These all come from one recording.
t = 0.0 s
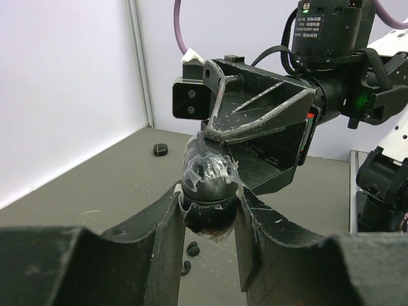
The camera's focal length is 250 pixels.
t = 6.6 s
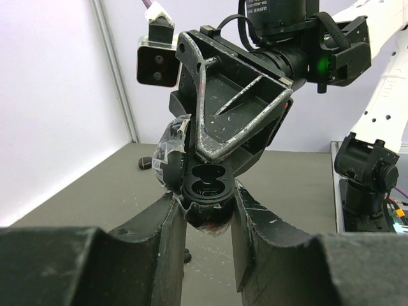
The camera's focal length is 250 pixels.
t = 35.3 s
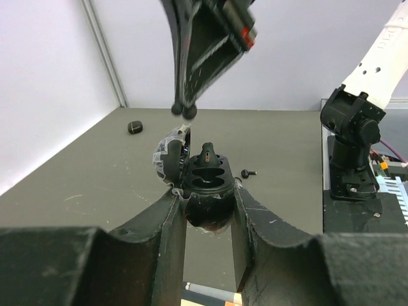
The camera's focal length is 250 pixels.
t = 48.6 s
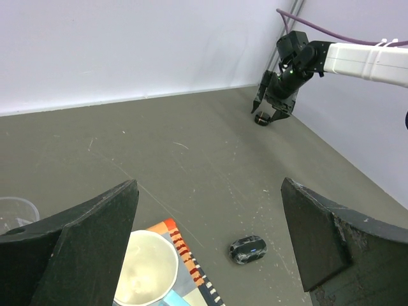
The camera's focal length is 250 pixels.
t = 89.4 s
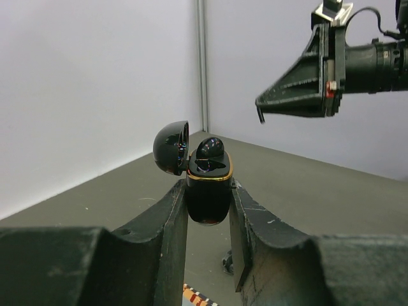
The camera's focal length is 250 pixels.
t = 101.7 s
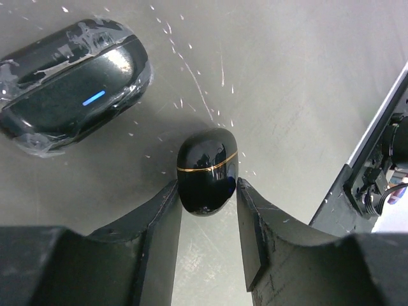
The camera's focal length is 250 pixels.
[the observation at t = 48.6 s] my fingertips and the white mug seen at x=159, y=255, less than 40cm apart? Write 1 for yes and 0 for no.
1
